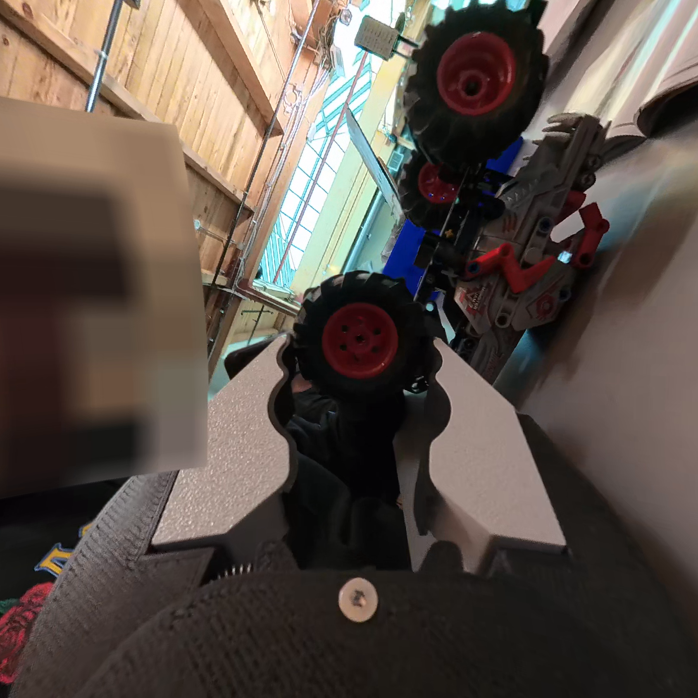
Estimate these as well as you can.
Input: Camera-to-spot at pixel (x=507, y=564) range?
a: 16 mm
b: 24 mm
c: 36 mm
d: 55 mm
Output: d: 55 mm
Input: Of the two, the spot at pixel (x=625, y=117) and the spot at pixel (x=198, y=24), which one is farther back?
a: the spot at pixel (x=198, y=24)
b: the spot at pixel (x=625, y=117)
Output: a: the spot at pixel (x=198, y=24)
Input: Is the gap between the camera and the spot at pixel (x=226, y=12) smaller than 2300 mm?
a: Yes
b: No
Output: b: No
Input: Say the depth of the spot at pixel (x=655, y=377).
a: 101 mm
b: 182 mm
c: 328 mm
Output: a: 101 mm
Input: How much distance separates the camera from the spot at pixel (x=295, y=522)?
a: 455 mm
b: 297 mm
c: 194 mm
d: 696 mm
Output: b: 297 mm
Input: How far into the scene is the spot at pixel (x=645, y=424), counting from the camera?
a: 53 mm
b: 97 mm
c: 29 mm
d: 177 mm
Output: b: 97 mm
